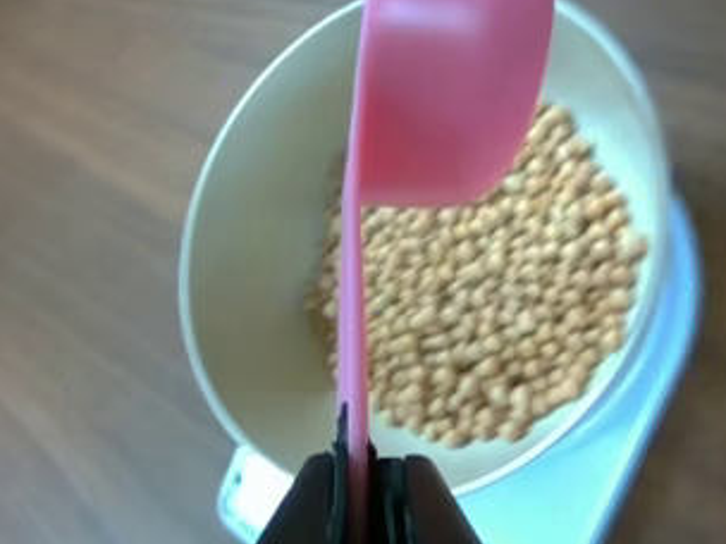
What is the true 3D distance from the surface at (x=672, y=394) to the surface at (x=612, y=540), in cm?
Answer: 5.5
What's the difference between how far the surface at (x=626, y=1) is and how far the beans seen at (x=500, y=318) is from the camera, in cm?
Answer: 6.1
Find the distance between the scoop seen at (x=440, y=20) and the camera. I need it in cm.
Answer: 11.9
